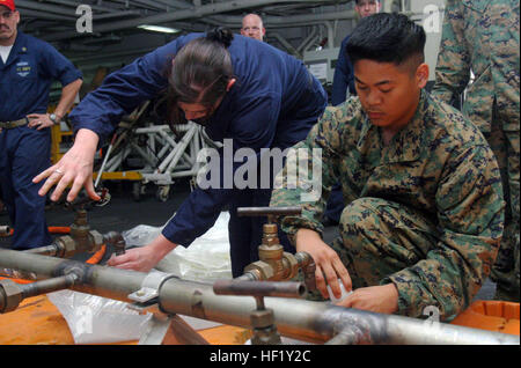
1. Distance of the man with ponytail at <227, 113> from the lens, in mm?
Maybe 1905 millimeters.
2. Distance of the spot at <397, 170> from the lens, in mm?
Maybe 1641 millimeters.
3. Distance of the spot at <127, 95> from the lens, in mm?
Maybe 1941 millimeters.
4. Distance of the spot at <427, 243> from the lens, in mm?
Maybe 1642 millimeters.
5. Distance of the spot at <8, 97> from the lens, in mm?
Maybe 2826 millimeters.
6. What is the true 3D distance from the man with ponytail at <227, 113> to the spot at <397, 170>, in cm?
Close to 47.1 centimeters.
